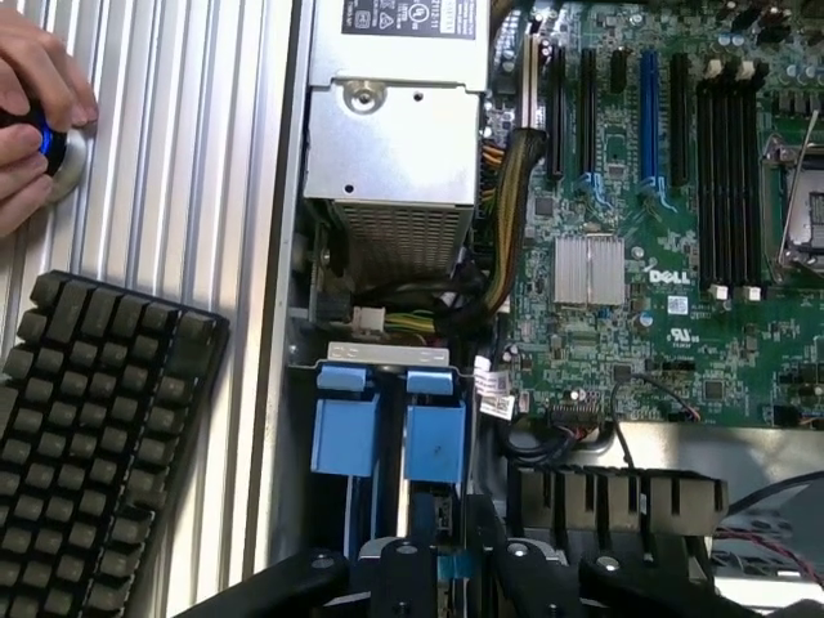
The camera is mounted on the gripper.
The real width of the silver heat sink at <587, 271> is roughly 4 centimetres.
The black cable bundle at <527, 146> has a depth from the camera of 25 centimetres.
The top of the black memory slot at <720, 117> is 2 centimetres above the table.
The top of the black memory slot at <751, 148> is 2 centimetres above the table.
